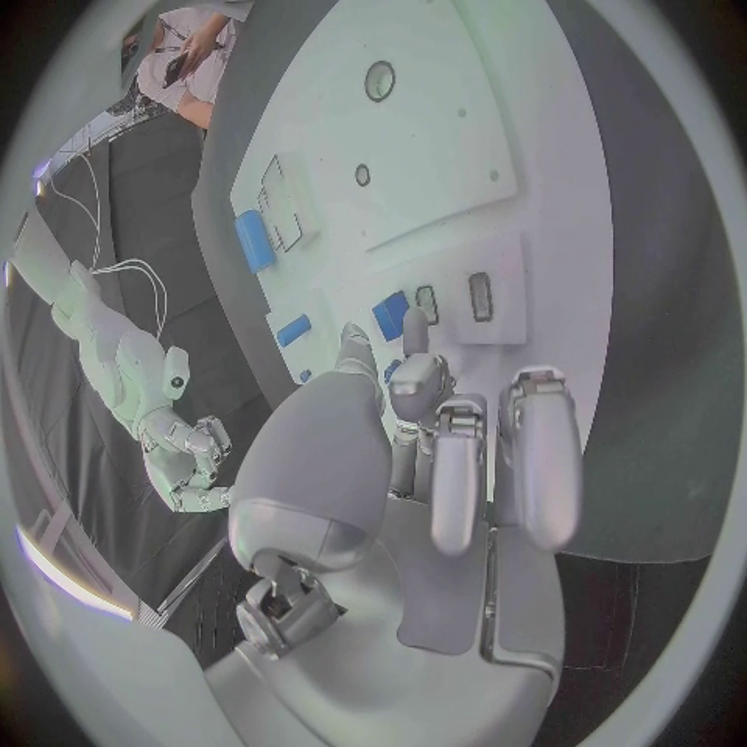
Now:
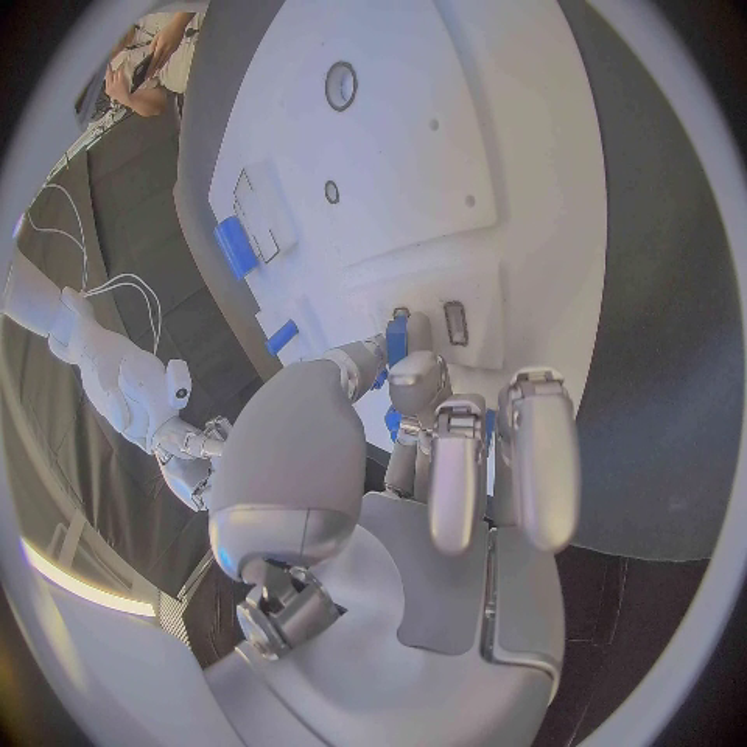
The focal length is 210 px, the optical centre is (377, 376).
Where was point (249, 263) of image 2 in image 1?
[266, 258]
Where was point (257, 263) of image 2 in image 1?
[274, 258]
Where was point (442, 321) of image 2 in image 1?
[467, 295]
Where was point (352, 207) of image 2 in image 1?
[382, 188]
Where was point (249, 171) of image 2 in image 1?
[281, 158]
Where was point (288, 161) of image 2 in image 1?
[319, 150]
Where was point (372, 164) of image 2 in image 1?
[404, 147]
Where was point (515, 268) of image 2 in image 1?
[535, 239]
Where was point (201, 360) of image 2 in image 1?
[202, 371]
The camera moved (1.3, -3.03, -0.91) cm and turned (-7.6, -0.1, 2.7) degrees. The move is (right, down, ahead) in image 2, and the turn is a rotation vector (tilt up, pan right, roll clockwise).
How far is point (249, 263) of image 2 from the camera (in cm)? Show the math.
Same point in image 1: (266, 258)
Lens distortion: too large to triangulate
Depth by eye ≈ 21.4 cm
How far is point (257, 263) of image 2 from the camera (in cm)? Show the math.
Same point in image 1: (274, 258)
Lens distortion: too large to triangulate
Depth by eye ≈ 22.5 cm
